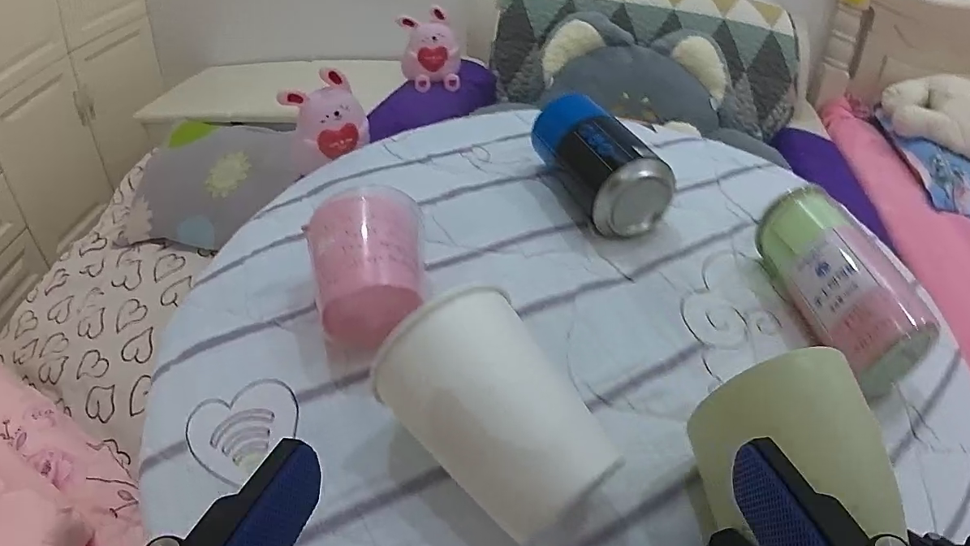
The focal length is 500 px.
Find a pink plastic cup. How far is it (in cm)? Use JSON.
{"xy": [368, 268], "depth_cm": 23.1}
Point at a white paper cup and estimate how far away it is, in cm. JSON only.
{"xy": [489, 405], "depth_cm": 17.2}
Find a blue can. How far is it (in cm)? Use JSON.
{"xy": [604, 162], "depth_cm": 31.0}
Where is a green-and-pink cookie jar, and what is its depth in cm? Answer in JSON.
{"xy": [843, 275], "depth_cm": 24.2}
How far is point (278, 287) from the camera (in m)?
0.283
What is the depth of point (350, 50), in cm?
130.0
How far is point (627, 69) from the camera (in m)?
0.846
